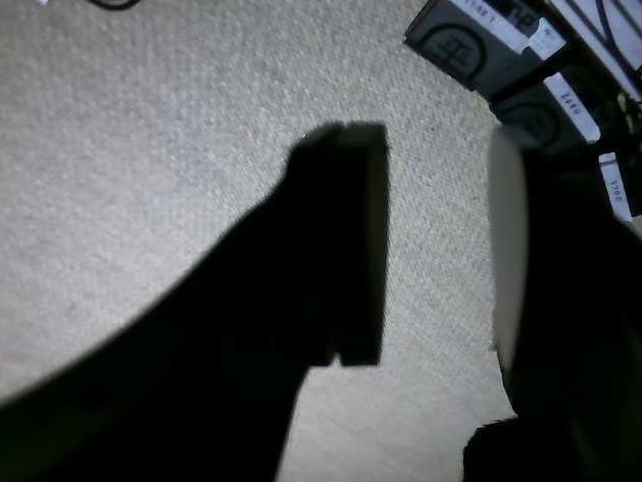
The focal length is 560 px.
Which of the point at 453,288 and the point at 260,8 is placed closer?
the point at 260,8

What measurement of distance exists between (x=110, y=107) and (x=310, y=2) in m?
0.293

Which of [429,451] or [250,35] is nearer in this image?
[250,35]

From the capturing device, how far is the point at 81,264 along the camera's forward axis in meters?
0.947

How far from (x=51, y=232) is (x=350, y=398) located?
1.873 feet

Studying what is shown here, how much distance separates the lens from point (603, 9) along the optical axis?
44.4 cm

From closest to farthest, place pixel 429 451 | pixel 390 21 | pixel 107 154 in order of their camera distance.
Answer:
1. pixel 390 21
2. pixel 107 154
3. pixel 429 451

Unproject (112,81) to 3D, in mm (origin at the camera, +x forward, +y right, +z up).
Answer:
(692, -233, 186)

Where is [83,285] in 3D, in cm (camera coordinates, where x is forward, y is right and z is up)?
(98.0, -36.2, -6.6)

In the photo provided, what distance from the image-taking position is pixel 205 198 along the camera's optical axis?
797 millimetres

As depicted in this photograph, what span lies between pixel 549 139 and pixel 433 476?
0.936 m

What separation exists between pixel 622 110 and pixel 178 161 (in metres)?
0.540

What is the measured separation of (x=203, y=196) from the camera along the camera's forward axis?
31.29 inches

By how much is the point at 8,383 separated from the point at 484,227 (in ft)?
3.256

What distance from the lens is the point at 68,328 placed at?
3.512 ft

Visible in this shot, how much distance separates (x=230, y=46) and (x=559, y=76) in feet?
1.161

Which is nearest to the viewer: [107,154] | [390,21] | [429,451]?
[390,21]

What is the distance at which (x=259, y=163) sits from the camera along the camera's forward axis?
734mm

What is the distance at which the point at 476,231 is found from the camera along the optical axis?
74.0 cm

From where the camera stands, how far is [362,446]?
47.59 inches

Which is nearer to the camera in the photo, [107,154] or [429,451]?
[107,154]

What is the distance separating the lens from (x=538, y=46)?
0.498 meters

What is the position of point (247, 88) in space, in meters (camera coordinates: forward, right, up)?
(0.660, -0.080, 0.176)
